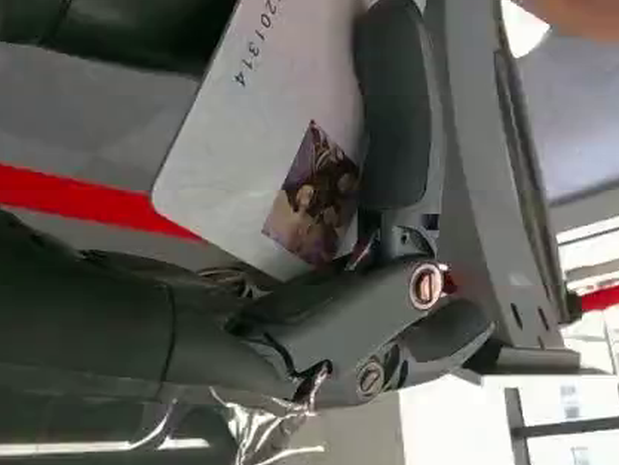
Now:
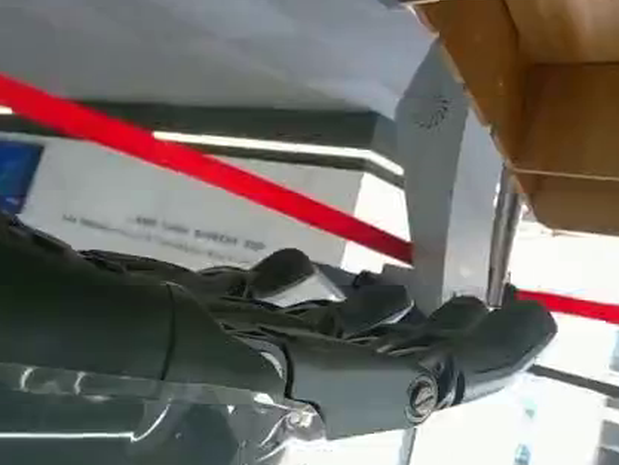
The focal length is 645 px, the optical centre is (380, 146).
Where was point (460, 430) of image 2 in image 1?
out of view
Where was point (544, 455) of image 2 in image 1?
out of view
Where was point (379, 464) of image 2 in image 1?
out of view
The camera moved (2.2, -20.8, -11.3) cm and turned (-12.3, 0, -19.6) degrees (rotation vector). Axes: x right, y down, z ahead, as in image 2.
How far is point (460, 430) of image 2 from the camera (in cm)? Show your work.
In image 1: out of view, so can't triangulate
Depth by eye ≈ 357.1 cm
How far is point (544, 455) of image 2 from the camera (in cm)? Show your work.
In image 1: out of view, so can't triangulate
Depth by eye ≈ 332.4 cm
